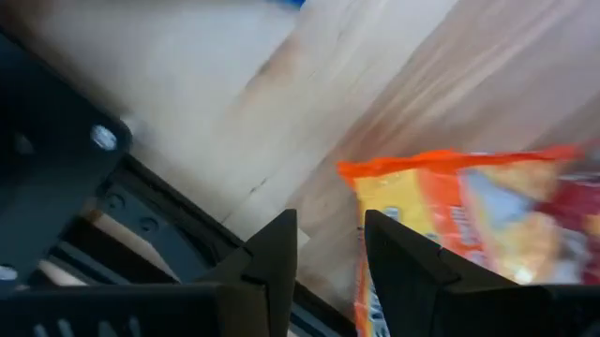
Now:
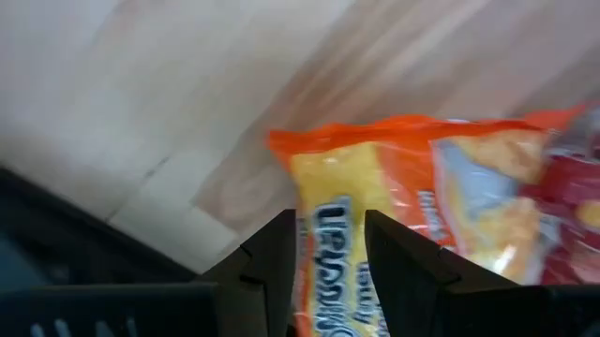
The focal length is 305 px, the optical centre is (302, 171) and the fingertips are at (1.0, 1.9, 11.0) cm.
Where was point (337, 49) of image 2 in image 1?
[384, 105]
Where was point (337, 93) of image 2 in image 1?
[386, 135]
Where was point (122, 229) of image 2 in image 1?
[230, 230]
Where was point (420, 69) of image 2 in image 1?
[450, 116]
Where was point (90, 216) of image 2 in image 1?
[213, 220]
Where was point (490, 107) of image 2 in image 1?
[513, 142]
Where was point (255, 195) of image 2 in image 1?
[325, 207]
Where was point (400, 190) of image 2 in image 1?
[436, 206]
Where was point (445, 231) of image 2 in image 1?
[474, 239]
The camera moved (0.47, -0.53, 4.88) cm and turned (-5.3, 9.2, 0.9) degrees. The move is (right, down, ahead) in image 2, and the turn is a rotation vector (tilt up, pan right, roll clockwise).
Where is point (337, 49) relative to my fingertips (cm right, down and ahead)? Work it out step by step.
Same point in image 1: (384, 105)
Lens distortion: small
With the camera's turn undone = (384, 105) rotated by (5.3, -9.2, -0.9) degrees = (333, 76)
Disparity in y = 76 − 49 = 27 px
Pixels from centre = 76 − 171 = -95 px
Depth = (focal length × move down − pixels from centre × move ahead) / disparity = (305 × (-0.53) − (-95) × 4.88) / 27 = (-161.65 − (-463.6)) / 27 = 301.95 / 27 = 11.2 cm
Right of the camera = (x − centre x) × depth / focal length = (337 − 302) × 11.2 / 305 = 1.3 cm
Down from the camera = (y − centre y) × depth / focal length = (49 − 171) × 11.2 / 305 = -4.5 cm
From the fingertips = (right, down, depth) − fingertips = (1.3, -4.5, 11.2) − (1.0, 1.9, 11.0) = (0.3, -6.4, 0.2) cm
Is that point where the fingertips would close? no
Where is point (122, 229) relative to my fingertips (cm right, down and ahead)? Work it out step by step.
Same point in image 1: (230, 230)
Lens distortion: small
With the camera's turn undone = (230, 230) rotated by (5.3, -9.2, -0.9) degrees = (178, 205)
Disparity in x = 178 − 122 = 56 px
Pixels from centre = 178 − 302 = -124 px
Depth = (focal length × move right − pixels from centre × move ahead) / disparity = (305 × 0.47 − (-124) × 4.88) / 56 = (143.35 − (-605.12)) / 56 = 748.47 / 56 = 13.4 cm
Right of the camera = (x − centre x) × depth / focal length = (122 − 302) × 13.4 / 305 = -7.9 cm
Down from the camera = (y − centre y) × depth / focal length = (229 − 171) × 13.4 / 305 = 2.5 cm
From the fingertips = (right, down, depth) − fingertips = (-7.9, 2.5, 13.4) − (1.0, 1.9, 11.0) = (-8.9, 0.6, 2.4) cm
Is that point where the fingertips would close? no
